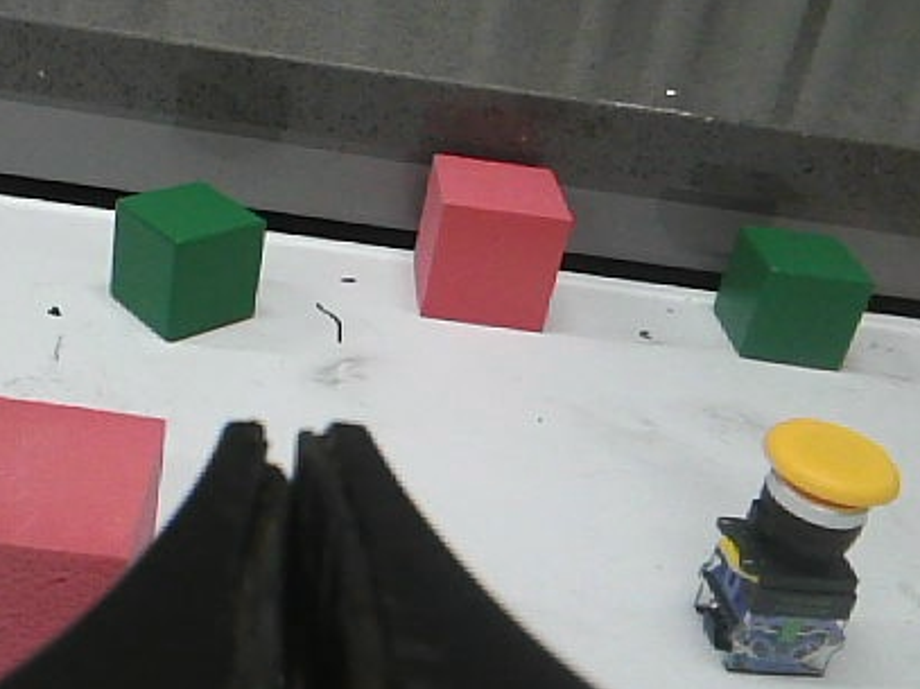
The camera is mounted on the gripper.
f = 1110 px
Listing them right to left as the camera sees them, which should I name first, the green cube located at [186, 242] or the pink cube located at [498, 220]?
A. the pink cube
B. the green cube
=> A
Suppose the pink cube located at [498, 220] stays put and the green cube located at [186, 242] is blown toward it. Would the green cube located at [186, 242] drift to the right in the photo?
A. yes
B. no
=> A
